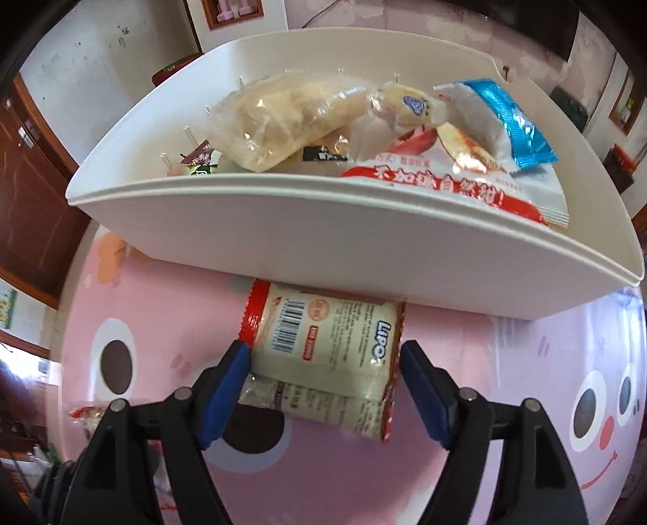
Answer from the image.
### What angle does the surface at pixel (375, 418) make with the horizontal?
Approx. 14°.

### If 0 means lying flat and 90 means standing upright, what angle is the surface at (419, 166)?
Approx. 13°.

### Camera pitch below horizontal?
Approx. 64°.

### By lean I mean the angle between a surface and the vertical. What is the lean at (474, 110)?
Approx. 14°.

